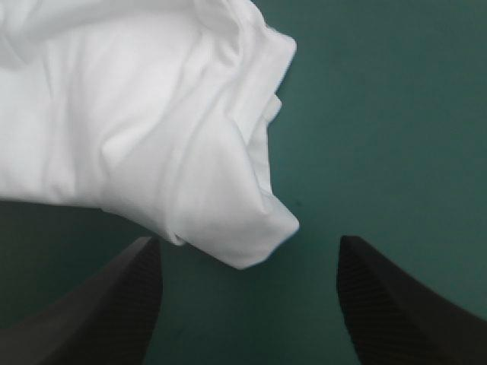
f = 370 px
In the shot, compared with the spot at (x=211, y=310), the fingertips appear higher.
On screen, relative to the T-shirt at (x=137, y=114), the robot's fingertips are lower.
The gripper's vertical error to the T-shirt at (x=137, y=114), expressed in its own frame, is 17 mm up.
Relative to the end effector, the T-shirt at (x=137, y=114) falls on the left.
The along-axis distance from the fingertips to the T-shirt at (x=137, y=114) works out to 138 mm.
